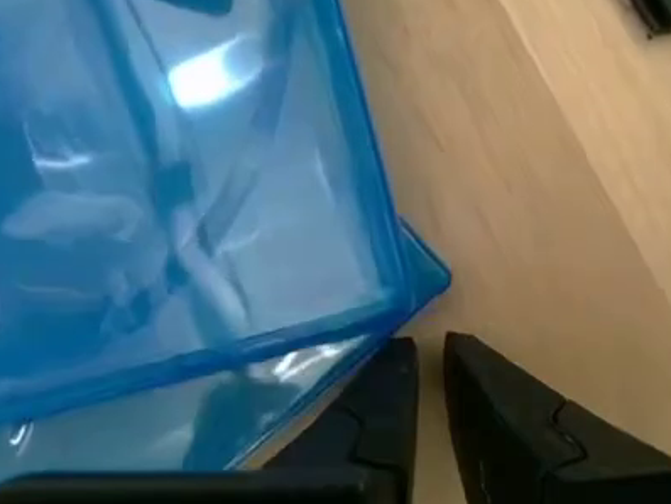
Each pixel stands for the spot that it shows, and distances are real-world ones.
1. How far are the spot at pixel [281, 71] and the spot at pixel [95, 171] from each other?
4.3 cm
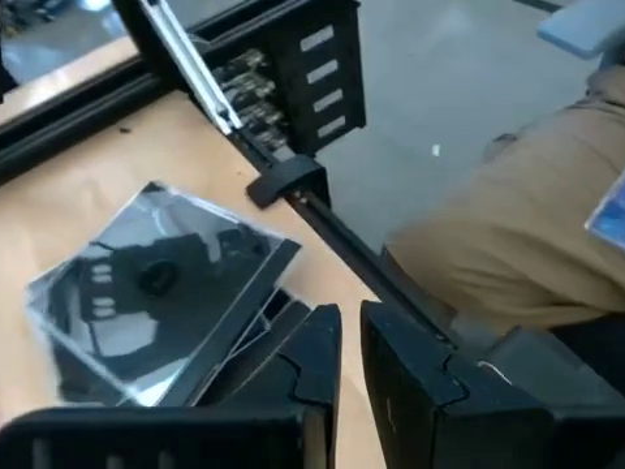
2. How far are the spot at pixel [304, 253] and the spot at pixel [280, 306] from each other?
4.7 cm
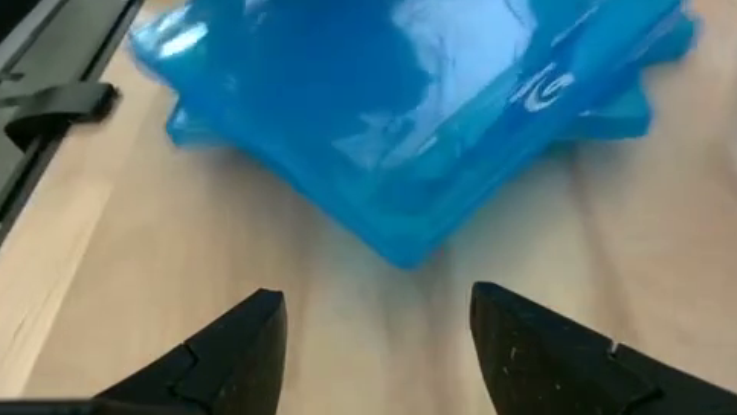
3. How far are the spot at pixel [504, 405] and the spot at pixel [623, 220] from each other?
9.3 cm
